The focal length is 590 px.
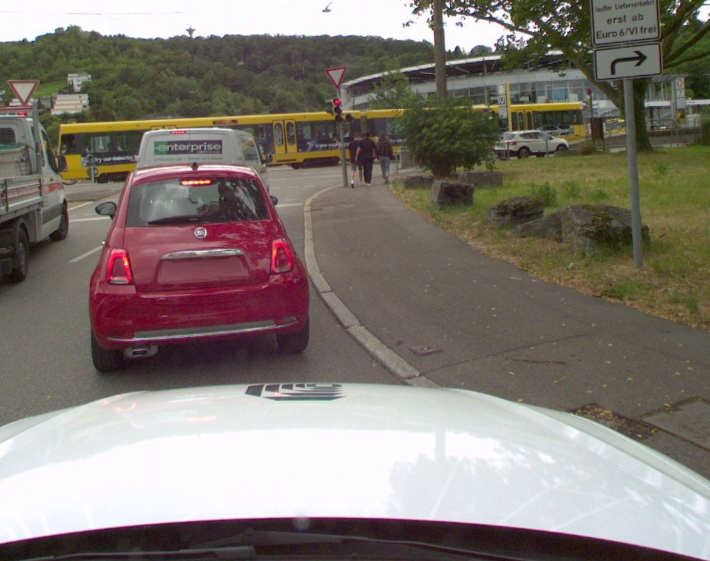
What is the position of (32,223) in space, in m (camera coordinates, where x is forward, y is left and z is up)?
(8.42, 4.90, 0.81)

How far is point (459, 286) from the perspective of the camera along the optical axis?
6279 millimetres

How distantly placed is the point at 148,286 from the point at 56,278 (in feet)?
13.8

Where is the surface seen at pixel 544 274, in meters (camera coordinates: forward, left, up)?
(6.66, -1.96, 0.11)

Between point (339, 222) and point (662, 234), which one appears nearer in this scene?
point (662, 234)

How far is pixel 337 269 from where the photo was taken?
7475mm

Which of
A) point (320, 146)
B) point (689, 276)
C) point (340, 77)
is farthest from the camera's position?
point (320, 146)

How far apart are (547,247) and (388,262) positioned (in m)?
1.98

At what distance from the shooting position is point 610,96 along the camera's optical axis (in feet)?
80.3

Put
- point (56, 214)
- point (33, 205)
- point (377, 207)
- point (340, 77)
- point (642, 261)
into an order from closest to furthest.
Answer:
point (642, 261), point (33, 205), point (56, 214), point (377, 207), point (340, 77)

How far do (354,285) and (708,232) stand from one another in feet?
14.6

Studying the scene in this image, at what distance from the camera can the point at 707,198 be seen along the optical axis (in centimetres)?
1060

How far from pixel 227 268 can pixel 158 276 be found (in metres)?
0.48

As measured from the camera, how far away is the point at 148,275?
400cm

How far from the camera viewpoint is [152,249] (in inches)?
161

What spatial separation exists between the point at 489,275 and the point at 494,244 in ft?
5.53

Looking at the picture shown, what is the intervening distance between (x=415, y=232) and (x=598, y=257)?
3.21 metres

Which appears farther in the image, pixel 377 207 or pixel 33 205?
pixel 377 207

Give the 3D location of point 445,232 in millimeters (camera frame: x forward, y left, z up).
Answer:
(9519, -1368, 784)

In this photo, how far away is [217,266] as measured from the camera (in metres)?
4.20

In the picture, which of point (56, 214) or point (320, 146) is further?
point (320, 146)

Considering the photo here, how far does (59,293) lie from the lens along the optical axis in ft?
22.0

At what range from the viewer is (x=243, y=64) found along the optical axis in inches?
1763
